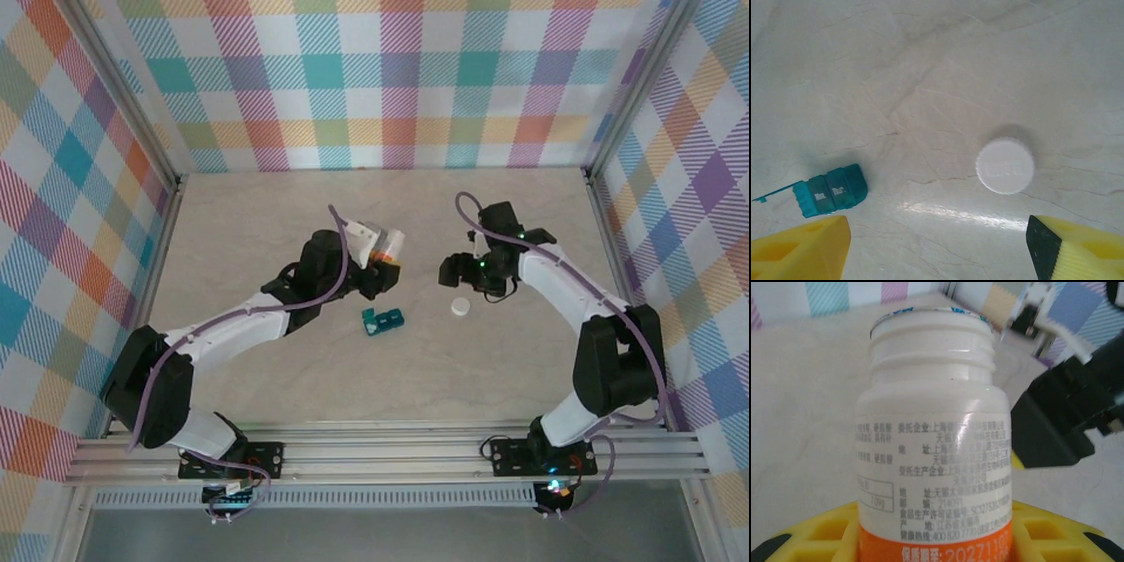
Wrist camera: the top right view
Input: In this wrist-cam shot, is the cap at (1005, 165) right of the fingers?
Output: Yes.
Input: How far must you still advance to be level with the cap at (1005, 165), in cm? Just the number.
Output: 7.2
